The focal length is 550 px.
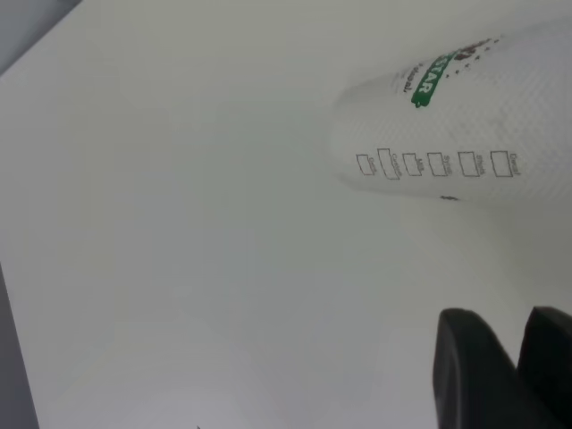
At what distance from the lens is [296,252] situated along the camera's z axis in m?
0.375

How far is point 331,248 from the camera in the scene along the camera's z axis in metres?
0.361

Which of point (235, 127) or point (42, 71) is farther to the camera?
point (42, 71)

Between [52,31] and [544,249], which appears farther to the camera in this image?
[52,31]

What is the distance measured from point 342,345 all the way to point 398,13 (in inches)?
8.24

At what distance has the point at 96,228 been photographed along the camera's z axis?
0.489 m

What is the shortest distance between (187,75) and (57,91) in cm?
16.0

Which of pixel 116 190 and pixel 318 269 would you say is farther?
pixel 116 190

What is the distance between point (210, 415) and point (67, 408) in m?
0.186

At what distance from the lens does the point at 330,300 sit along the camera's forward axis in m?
0.364

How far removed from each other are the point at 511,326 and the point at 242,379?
0.655ft

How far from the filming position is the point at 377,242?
1.122 feet

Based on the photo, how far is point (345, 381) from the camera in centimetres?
36.1

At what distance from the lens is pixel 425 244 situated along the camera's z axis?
325 millimetres

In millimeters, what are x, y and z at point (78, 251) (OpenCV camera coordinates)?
(-196, 28, 506)

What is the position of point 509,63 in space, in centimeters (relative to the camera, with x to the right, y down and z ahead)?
(8.6, -6.3, 21.9)

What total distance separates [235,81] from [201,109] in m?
0.037

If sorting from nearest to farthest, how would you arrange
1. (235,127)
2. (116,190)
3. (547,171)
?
(547,171)
(235,127)
(116,190)

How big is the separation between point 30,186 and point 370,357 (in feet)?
1.237

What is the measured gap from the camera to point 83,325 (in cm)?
50.9

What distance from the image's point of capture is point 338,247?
0.358 meters

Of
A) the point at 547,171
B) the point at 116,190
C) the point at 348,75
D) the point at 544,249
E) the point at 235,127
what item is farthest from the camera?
the point at 116,190

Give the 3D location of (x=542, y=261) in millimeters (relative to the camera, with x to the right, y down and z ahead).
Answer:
(132, 21, 291)
